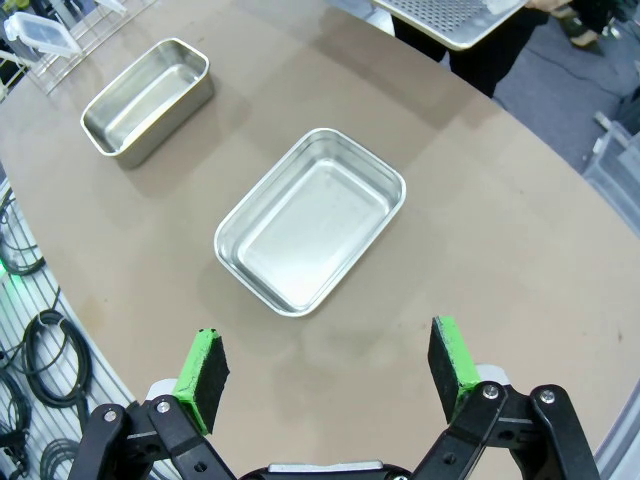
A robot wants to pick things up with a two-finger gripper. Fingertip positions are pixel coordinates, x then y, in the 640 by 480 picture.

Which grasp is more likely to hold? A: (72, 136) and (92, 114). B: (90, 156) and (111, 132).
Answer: B

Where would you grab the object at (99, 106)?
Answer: [[178, 67], [199, 48]]

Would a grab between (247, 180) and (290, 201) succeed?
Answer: Yes

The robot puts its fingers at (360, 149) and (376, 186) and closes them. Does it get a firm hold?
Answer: No

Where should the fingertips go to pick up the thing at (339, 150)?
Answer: [[256, 174], [288, 200]]

